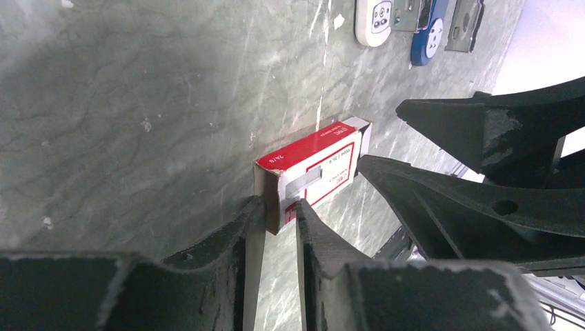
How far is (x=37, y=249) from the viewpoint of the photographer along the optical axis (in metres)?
0.09

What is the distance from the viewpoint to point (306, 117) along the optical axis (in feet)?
0.52

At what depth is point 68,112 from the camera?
77mm

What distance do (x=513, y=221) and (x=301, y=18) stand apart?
0.402ft

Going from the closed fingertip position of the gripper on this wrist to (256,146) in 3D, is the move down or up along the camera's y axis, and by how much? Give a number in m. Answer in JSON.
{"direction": "up", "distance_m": 0.027}

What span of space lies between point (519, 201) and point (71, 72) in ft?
0.54

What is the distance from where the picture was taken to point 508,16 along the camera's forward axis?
1.469ft

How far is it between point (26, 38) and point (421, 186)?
0.16 m

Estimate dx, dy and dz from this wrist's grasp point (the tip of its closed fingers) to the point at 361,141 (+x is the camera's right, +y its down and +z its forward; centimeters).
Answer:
(4.9, -3.3, 3.2)

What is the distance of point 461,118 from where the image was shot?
0.612 ft

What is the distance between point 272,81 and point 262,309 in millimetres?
150

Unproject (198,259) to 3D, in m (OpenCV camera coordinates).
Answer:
(-0.023, 0.022, 0.072)

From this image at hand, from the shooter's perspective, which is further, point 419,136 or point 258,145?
point 419,136

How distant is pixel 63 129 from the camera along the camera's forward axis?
0.256 feet

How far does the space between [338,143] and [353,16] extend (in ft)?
0.22

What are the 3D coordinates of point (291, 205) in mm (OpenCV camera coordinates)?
(0, 19, 148)

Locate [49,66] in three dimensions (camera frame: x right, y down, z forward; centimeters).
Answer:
(-5.9, -2.4, 7.1)

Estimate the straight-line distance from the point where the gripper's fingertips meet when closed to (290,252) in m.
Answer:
0.06

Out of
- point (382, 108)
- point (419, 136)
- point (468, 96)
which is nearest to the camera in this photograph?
point (382, 108)

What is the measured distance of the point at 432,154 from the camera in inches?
15.64

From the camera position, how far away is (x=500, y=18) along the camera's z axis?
415 mm

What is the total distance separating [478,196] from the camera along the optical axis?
0.443ft

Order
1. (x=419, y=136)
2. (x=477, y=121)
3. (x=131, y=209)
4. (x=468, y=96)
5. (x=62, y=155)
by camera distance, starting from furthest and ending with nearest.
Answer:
(x=468, y=96)
(x=419, y=136)
(x=477, y=121)
(x=131, y=209)
(x=62, y=155)

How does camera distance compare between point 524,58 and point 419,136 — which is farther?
point 524,58

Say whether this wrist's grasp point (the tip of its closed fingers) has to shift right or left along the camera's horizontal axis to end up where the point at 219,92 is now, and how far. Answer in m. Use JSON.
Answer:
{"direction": "left", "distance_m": 0.021}

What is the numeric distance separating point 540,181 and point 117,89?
203 millimetres

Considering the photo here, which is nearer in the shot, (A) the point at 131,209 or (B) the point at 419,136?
(A) the point at 131,209
